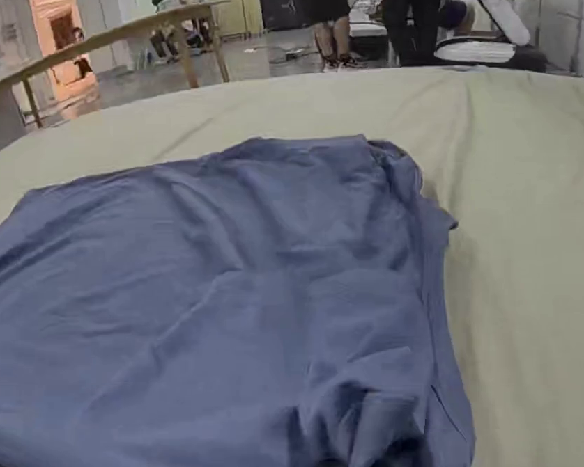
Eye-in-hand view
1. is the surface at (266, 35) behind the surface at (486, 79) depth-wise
Yes
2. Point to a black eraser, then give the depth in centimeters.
Not in the image
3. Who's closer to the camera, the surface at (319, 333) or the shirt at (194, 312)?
The surface at (319, 333)
